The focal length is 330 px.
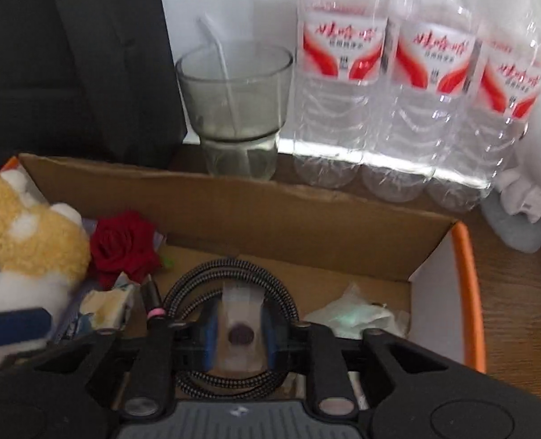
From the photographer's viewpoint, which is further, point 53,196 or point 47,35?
point 53,196

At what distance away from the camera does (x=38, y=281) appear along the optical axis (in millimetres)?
155

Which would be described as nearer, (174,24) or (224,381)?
(224,381)

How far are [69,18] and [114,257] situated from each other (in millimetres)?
152

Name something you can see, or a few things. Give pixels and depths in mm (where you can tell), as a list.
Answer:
- coiled braided cable (225,288)
- red rose (125,245): 204 mm
- black paper bag (37,32): 141 mm
- yellow-and-white plush toy (24,238): 157 mm
- wooden worktop (530,310)
- crumpled clear wrapper (355,315)

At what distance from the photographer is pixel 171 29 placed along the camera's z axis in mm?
246

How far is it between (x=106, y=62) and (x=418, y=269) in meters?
0.243

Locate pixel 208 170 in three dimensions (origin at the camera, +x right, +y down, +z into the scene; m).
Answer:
(-0.054, -0.043, 0.287)

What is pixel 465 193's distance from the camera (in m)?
0.269

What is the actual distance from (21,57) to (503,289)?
0.395m

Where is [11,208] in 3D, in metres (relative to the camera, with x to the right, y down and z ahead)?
(-0.161, -0.008, 0.163)

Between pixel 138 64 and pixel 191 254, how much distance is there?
149 millimetres

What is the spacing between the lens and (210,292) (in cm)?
20.4

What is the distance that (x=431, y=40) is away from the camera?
0.557 feet

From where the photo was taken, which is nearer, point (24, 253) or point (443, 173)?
point (24, 253)

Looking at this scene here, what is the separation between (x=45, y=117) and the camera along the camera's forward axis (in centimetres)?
19.5

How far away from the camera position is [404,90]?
0.201 metres

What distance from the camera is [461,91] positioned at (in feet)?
0.630
